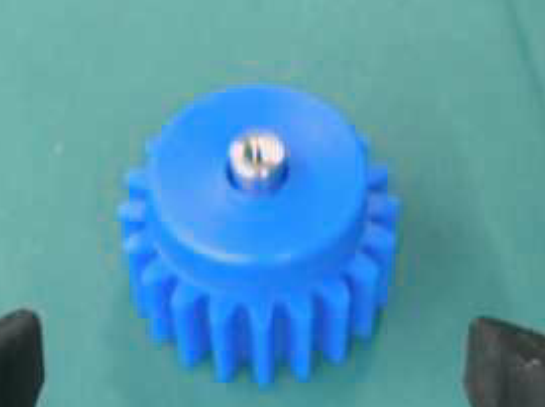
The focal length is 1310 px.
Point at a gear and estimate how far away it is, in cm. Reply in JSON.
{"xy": [255, 216], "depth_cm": 28.4}
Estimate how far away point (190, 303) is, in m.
0.291
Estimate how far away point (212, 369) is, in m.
0.315
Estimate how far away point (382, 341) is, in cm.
31.8
